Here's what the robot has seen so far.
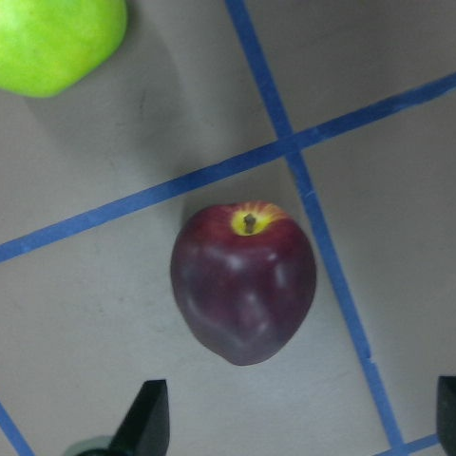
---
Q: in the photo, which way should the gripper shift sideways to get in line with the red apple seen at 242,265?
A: Left
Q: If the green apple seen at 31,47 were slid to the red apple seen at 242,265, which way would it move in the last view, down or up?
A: Down
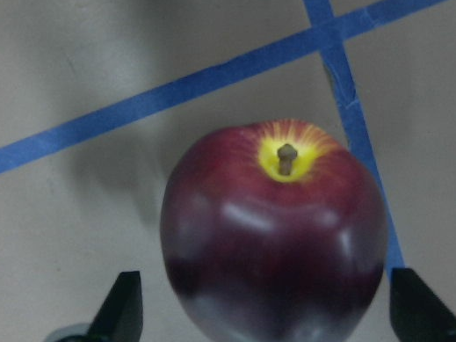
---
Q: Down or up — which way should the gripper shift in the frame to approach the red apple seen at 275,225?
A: Up
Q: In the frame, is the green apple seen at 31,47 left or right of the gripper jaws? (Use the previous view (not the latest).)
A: Left
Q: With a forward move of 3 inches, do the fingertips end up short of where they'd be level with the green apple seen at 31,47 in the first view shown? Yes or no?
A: No
